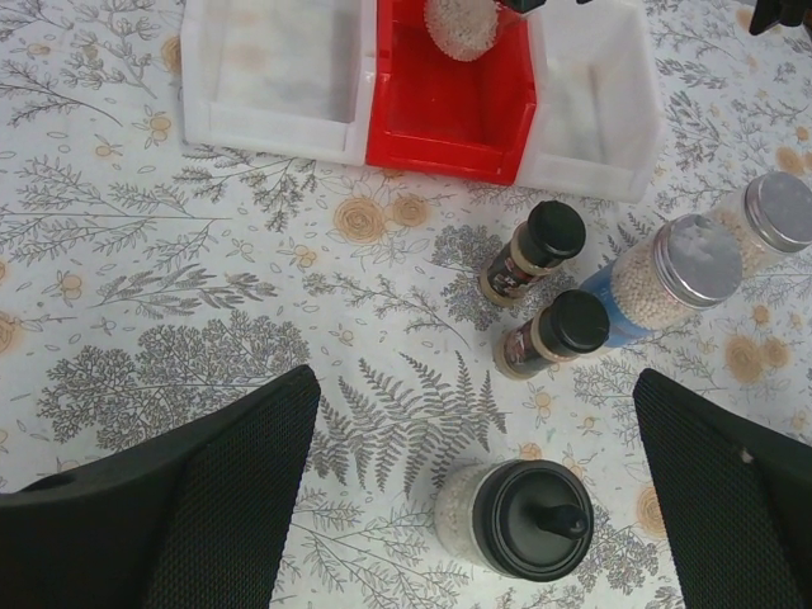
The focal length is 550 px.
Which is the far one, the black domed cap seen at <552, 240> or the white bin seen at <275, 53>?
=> the white bin
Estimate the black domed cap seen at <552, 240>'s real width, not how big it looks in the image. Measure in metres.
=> about 0.039 metres
